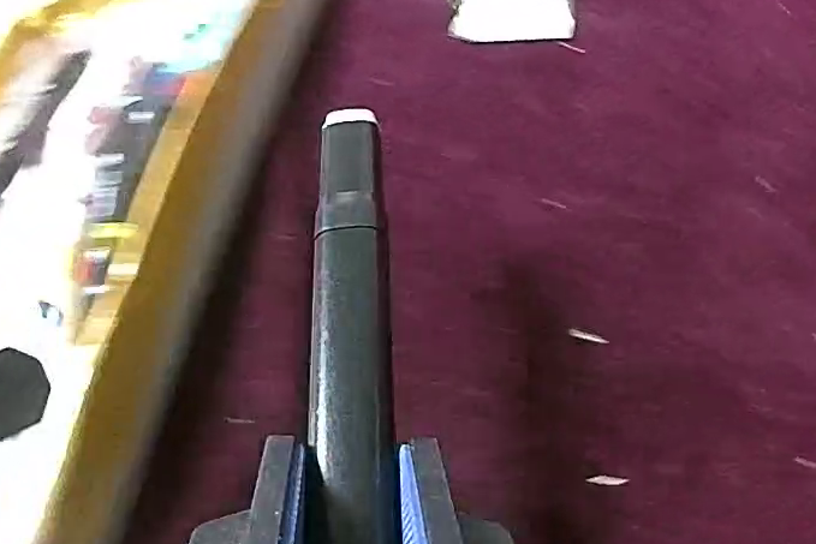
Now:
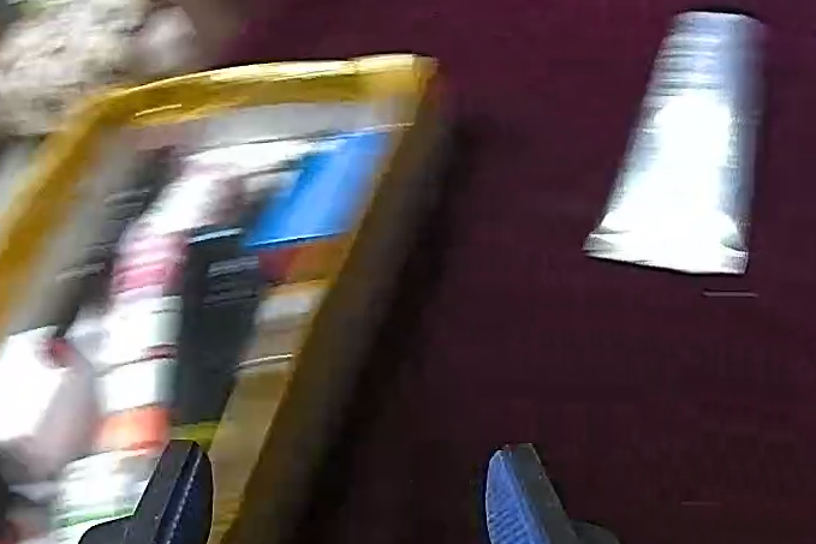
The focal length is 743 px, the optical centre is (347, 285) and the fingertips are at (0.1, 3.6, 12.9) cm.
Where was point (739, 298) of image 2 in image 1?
[569, 57]
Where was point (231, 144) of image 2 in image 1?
[130, 32]
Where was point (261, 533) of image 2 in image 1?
[176, 307]
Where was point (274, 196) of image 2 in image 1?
[168, 63]
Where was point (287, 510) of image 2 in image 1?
[199, 293]
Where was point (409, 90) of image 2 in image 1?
out of view
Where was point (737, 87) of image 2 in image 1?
out of view
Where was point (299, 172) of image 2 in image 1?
[190, 40]
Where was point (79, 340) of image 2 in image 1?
[10, 200]
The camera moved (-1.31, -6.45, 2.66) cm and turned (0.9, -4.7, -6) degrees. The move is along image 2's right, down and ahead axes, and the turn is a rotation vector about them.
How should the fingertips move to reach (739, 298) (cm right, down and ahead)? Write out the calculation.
Same point in image 1: (569, 57)
Lens distortion: too large to triangulate
Estimated depth ≈ 18.6 cm
Right of the camera ≈ 10.9 cm
Down from the camera ≈ 0.4 cm
Offset = (right, down, depth) - fingertips = (10.9, 0.4, 18.6) - (0.1, 3.6, 12.9) = (10.8, -3.2, 5.7) cm
Between the fingers? no
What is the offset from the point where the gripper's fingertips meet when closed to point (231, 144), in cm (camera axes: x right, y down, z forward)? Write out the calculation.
Same point in image 1: (130, 32)
Lens distortion: too large to triangulate
Estimated depth ≈ 33.9 cm
Right of the camera ≈ -5.4 cm
Down from the camera ≈ -6.6 cm
Offset = (right, down, depth) - fingertips = (-5.4, -6.6, 33.9) - (0.1, 3.6, 12.9) = (-5.5, -10.2, 21.0) cm
Between the fingers? no
